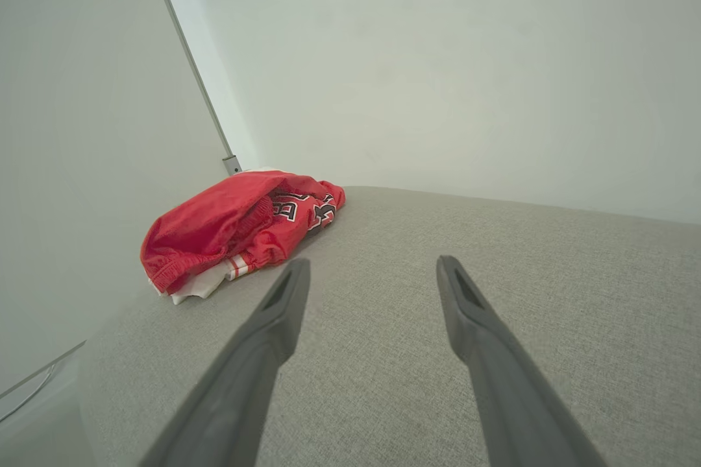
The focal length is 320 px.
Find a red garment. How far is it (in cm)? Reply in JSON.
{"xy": [250, 218], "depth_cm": 36.2}
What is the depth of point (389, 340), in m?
0.239
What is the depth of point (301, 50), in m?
0.725
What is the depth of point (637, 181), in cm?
44.4
